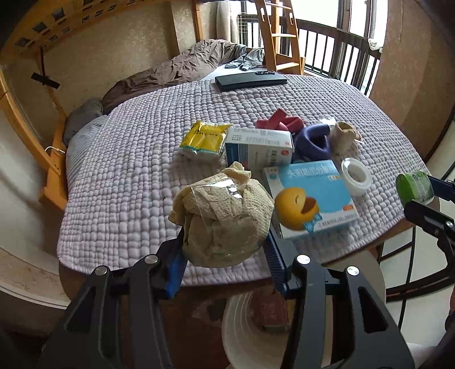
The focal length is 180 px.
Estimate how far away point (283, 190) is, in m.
0.159
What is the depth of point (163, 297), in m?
0.060
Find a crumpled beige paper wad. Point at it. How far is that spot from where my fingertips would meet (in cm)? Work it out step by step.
Where the fingertips would meet: pixel (225, 231), depth: about 13.1 cm
Crumpled beige paper wad: pixel (225, 218), depth: about 8.3 cm
Ahead = object depth - fingertip depth = 8.3 - 13.1 = -4.8 cm
Right of the fingertips: about 0.0 cm
Down from the fingertips: about -1.9 cm
Total distance = sqrt(ahead^2 + right^2 + down^2) = sqrt((-4.8)^2 + 0.0^2 + (-1.9)^2) = 5.2 cm
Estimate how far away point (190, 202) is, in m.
0.084
